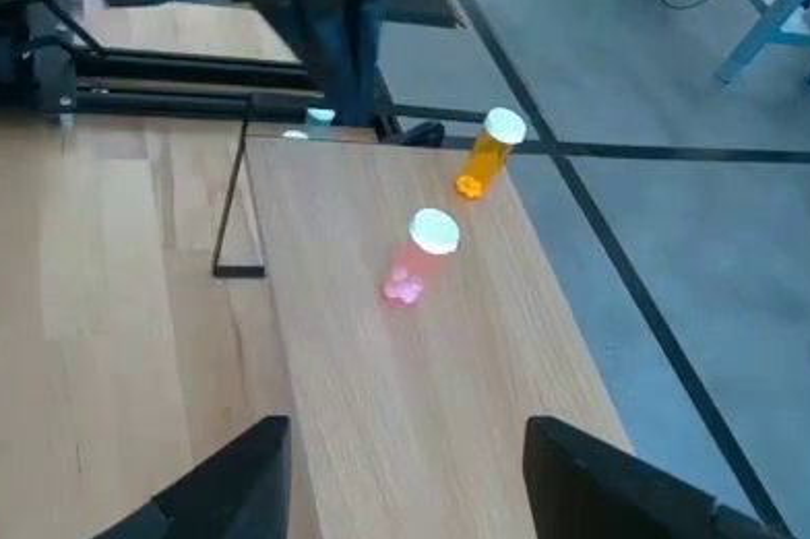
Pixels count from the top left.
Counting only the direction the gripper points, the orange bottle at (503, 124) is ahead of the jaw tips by 363 mm.
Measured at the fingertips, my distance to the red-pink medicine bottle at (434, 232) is 267 mm.
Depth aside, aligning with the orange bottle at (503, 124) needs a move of 97 mm to the right and 38 mm up.
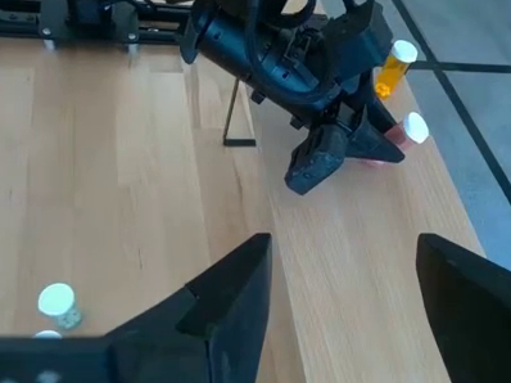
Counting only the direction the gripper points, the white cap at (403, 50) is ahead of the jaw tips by 359 mm.
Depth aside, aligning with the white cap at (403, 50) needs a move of 95 mm to the right and 40 mm up.
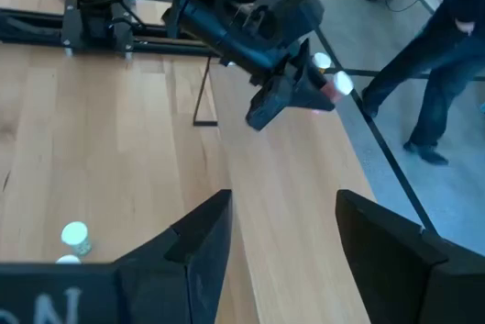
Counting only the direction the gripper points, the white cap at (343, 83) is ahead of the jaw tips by 262 mm.
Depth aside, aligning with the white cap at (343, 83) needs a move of 97 mm to the right and 14 mm up.
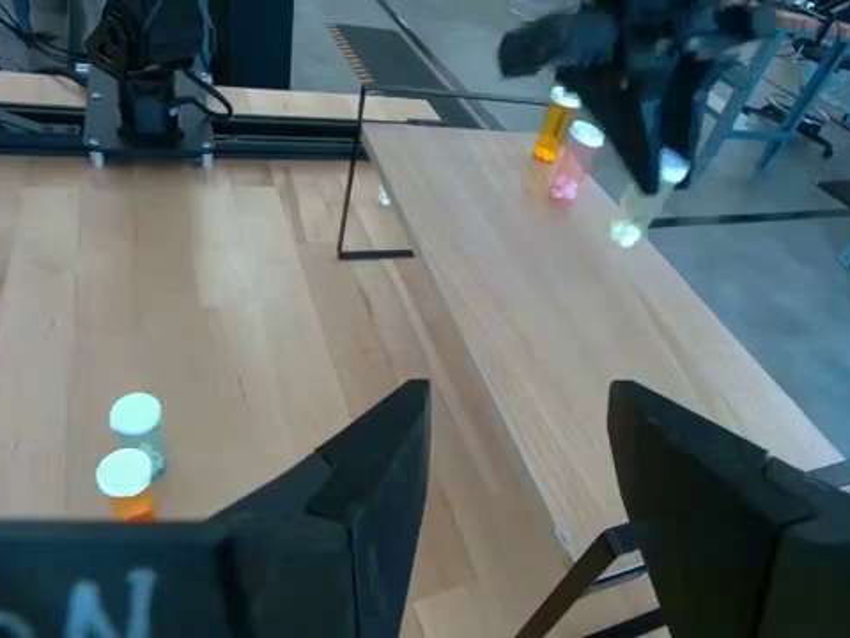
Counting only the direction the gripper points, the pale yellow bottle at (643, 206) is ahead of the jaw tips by 271 mm.
